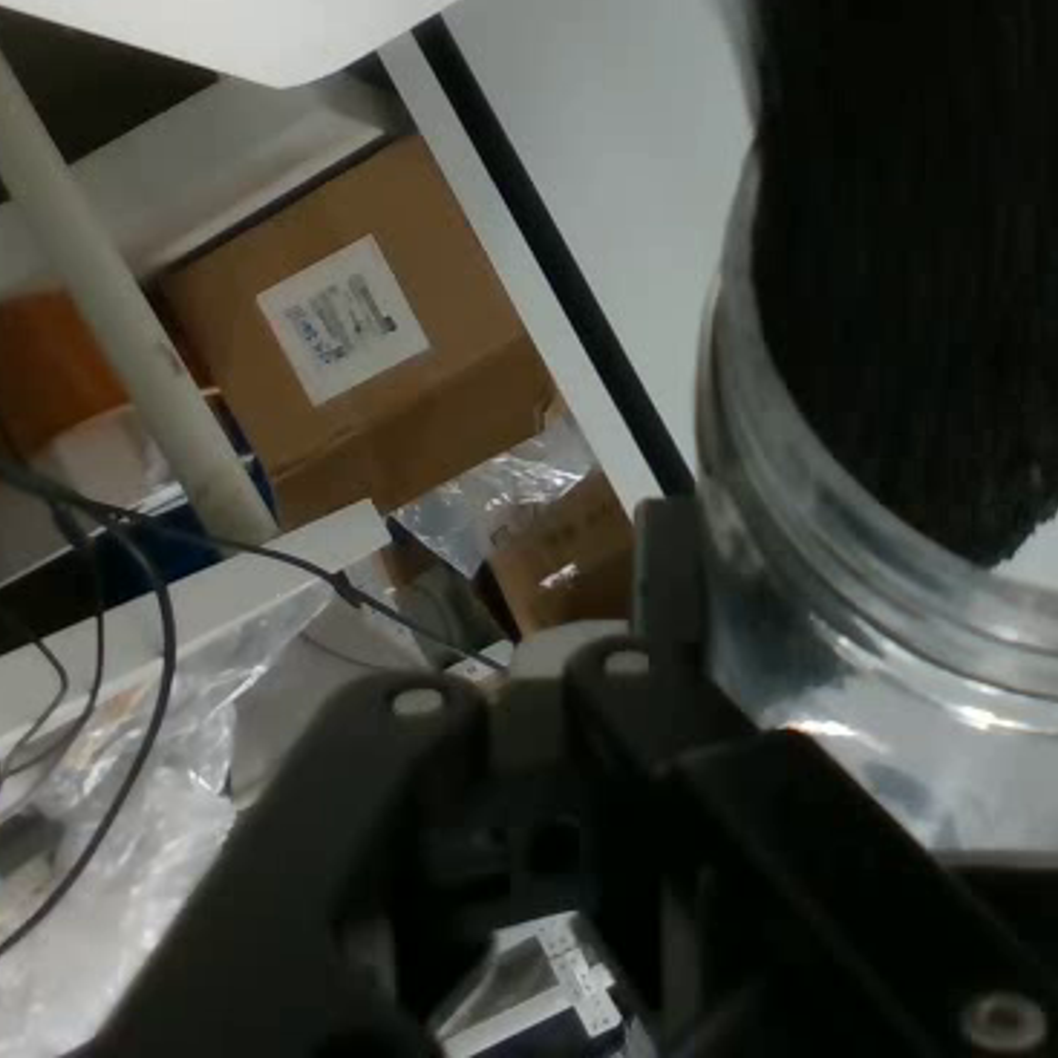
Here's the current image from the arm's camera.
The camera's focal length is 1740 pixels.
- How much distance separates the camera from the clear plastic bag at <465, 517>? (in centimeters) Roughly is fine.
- 133cm
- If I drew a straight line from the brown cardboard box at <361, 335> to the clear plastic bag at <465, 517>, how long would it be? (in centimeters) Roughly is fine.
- 18cm
